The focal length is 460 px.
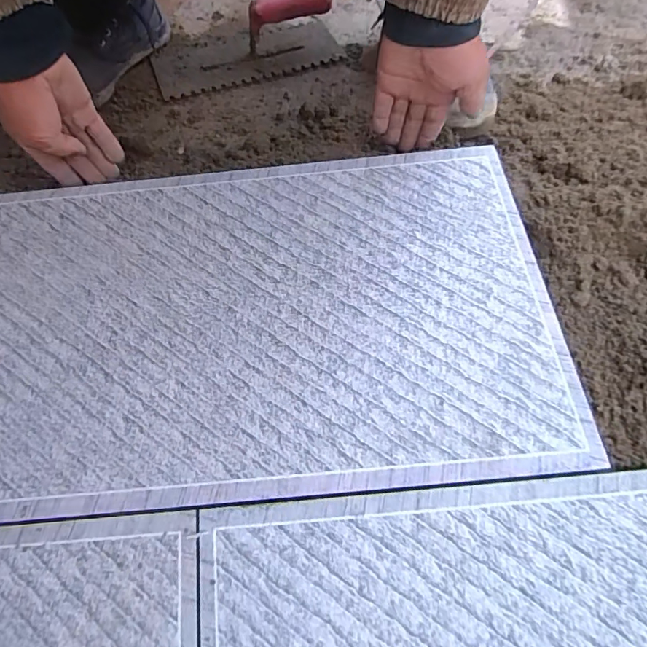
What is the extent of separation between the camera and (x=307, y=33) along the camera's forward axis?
0.674 meters

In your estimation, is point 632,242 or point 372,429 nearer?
point 372,429

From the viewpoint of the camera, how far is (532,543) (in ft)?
1.134

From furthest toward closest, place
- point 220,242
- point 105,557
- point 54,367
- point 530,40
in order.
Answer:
point 530,40 > point 220,242 > point 54,367 > point 105,557

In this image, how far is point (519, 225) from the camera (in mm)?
434

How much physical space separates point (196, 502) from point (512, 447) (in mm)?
235

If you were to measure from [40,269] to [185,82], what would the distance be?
14.62 inches

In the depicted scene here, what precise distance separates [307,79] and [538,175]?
337 mm

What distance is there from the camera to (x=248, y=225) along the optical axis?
0.421 metres

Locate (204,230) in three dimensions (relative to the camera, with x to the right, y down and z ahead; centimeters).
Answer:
(-11.3, -8.8, 41.8)

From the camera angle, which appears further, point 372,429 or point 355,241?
point 355,241

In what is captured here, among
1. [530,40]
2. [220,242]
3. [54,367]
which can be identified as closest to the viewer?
[54,367]

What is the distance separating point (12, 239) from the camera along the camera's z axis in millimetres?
404

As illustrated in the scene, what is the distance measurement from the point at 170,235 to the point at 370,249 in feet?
0.605

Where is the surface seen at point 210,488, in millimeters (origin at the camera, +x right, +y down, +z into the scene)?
(-85, 120, 343)

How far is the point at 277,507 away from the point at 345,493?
5.0 centimetres

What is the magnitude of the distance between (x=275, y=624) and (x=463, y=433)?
18.6cm

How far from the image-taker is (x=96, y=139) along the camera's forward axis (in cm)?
46.1

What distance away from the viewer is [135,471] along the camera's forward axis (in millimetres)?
343

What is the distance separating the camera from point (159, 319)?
15.18 inches

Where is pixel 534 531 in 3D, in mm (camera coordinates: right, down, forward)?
(142, 141, 349)

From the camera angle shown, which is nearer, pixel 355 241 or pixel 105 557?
pixel 105 557

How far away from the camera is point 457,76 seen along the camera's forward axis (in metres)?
0.419
